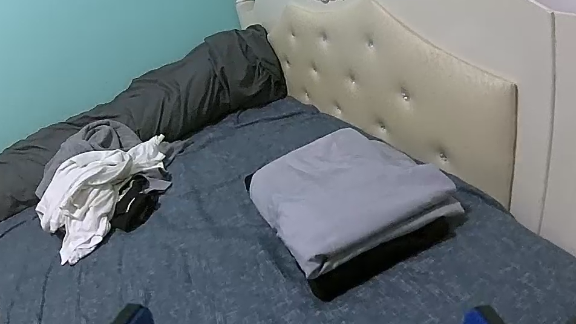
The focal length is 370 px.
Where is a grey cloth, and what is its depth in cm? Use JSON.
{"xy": [344, 192], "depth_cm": 55.7}
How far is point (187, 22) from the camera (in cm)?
130.5
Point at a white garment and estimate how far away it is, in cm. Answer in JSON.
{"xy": [78, 200], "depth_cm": 80.0}
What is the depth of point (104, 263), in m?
0.714
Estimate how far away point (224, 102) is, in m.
1.193
